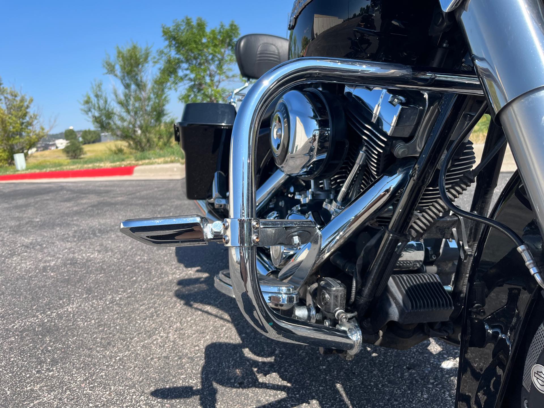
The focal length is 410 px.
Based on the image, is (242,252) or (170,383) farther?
(170,383)

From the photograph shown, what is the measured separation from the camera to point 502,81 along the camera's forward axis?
0.64 m

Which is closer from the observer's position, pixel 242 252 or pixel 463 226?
pixel 242 252

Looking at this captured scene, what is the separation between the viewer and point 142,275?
2910mm

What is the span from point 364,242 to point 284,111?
0.50 meters

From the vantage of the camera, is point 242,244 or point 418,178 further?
point 418,178

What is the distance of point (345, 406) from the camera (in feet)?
4.95

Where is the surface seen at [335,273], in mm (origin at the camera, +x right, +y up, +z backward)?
(221, -244, -1430)

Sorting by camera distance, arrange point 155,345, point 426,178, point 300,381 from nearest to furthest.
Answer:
point 426,178 < point 300,381 < point 155,345

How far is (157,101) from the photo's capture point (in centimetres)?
1683

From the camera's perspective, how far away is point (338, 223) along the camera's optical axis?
1212 mm

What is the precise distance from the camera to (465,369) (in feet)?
3.34

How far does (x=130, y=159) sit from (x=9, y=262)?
31.7 ft

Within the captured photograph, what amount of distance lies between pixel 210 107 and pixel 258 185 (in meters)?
0.43

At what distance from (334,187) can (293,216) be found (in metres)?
0.19

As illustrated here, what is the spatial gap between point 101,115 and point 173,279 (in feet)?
51.9

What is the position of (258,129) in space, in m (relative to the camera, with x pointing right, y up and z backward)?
(-0.03, 0.17, -0.96)

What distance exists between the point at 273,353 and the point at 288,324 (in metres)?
0.90

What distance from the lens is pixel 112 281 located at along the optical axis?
2809 millimetres

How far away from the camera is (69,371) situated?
71.2 inches

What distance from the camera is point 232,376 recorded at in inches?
67.2

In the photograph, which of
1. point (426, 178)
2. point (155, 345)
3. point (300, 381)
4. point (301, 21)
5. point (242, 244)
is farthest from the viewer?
point (155, 345)

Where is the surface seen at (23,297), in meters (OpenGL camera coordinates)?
(-1.59, -0.60, -2.62)
